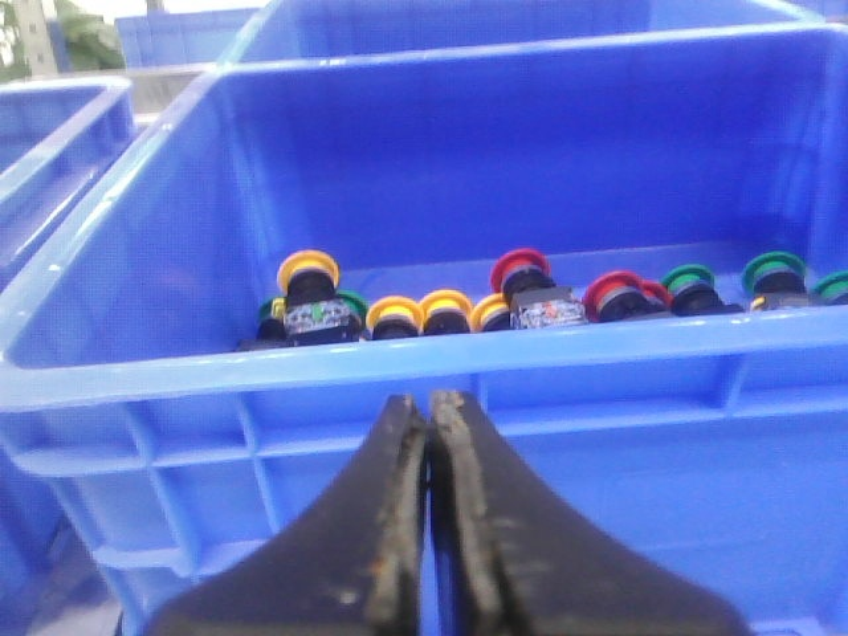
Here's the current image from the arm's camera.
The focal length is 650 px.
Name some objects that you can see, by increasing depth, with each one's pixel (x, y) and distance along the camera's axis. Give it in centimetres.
- blue plastic bin: [713, 447]; 19.5 cm
- blue plastic bin: [29, 512]; 29.4 cm
- blue plastic bin: [57, 138]; 33.6 cm
- black red-capped plastic part: [604, 285]; 38.3 cm
- black red-capped plastic part: [514, 260]; 40.5 cm
- black yellow-capped plastic part: [494, 305]; 40.5 cm
- black yellow-capped plastic part: [298, 261]; 40.7 cm
- black yellow-capped plastic part: [394, 306]; 41.2 cm
- black red-capped plastic part: [653, 289]; 41.5 cm
- black yellow-capped plastic part: [455, 300]; 41.6 cm
- black green-capped plastic part: [354, 300]; 42.1 cm
- black green-capped plastic part: [681, 276]; 42.6 cm
- black green-capped plastic part: [775, 260]; 42.7 cm
- blue plastic bin: [159, 39]; 137.5 cm

